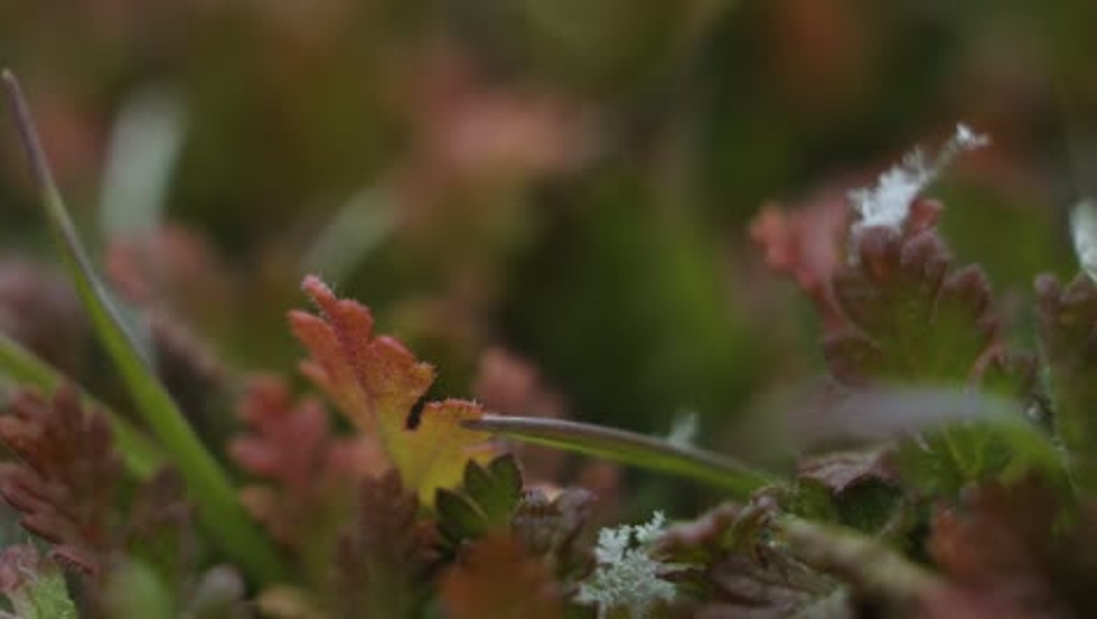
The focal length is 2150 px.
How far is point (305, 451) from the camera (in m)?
0.086
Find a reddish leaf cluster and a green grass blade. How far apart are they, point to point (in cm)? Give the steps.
Reddish leaf cluster: pixel (387, 395), depth: about 7.6 cm
Green grass blade: pixel (629, 451), depth: about 7.7 cm
Offset across the image: about 0.9 cm
Depth offset = 7.7 - 7.6 = 0.1 cm
Straight-line distance = sqrt(offset across the image^2 + depth offset^2) = sqrt(0.9^2 + 0.1^2) = 0.9 cm
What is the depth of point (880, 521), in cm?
7.4
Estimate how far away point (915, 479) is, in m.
0.073
